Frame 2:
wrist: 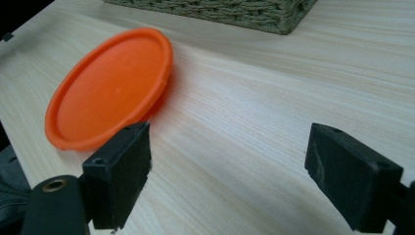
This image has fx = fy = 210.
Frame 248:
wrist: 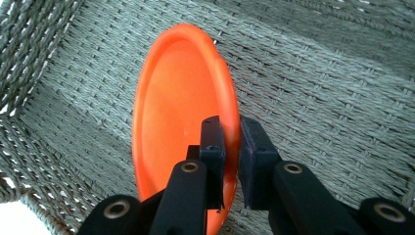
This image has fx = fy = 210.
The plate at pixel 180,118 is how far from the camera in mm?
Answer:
177
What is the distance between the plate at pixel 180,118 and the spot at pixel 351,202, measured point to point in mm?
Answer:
145
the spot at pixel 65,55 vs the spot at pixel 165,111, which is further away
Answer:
spot at pixel 65,55
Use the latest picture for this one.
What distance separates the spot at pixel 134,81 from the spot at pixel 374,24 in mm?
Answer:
218
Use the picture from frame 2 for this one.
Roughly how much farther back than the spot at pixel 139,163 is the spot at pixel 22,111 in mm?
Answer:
199
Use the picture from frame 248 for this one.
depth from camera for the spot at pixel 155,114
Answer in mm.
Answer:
192
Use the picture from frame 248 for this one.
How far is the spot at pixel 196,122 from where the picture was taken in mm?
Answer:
169
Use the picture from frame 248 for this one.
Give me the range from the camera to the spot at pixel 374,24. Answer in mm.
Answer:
163
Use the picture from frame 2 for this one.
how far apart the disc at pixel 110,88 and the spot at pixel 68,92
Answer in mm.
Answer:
60
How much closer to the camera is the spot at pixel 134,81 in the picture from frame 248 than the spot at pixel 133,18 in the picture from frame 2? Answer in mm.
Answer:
90
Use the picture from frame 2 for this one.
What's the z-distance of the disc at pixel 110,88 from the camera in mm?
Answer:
228
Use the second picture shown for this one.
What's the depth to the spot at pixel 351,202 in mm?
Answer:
156
